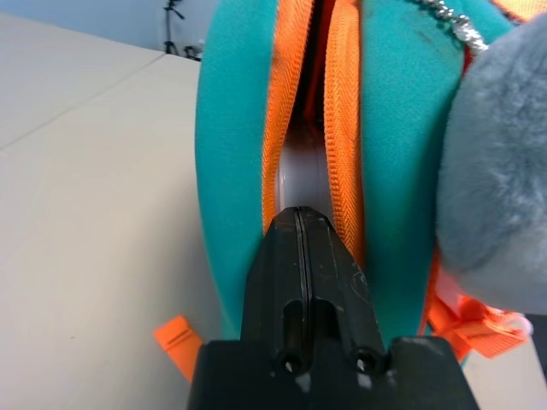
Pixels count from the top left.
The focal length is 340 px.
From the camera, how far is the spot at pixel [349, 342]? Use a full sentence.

The distance from the camera to the spot at pixel [349, 342] comes out to 65 mm.

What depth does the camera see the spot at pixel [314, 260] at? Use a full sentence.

The picture puts the spot at pixel [314, 260] at a depth of 87 mm.

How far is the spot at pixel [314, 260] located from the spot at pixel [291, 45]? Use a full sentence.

The distance from the spot at pixel [314, 260] to the spot at pixel [291, 45] is 61 mm.

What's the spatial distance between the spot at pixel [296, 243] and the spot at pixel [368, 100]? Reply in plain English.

Straight-line distance, the spot at pixel [296, 243] to the spot at pixel [368, 100]: 48 mm.

